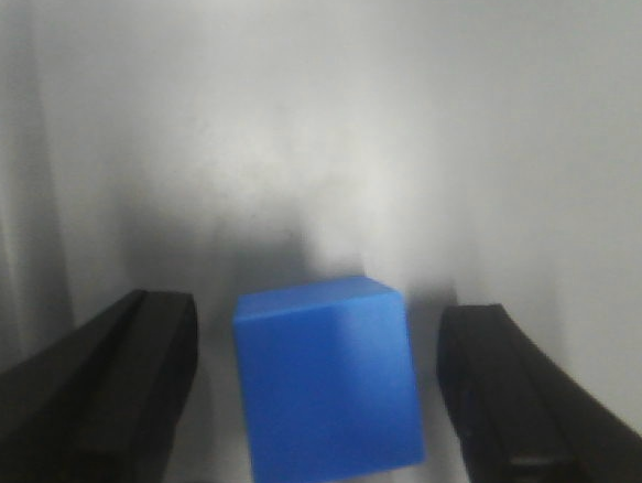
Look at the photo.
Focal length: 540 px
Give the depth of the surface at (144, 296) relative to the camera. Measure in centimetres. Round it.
11 cm

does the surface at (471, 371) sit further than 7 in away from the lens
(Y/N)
N

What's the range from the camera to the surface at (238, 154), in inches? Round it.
5 in

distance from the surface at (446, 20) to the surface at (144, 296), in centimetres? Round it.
10 cm

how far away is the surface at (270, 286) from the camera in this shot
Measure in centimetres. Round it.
14 cm

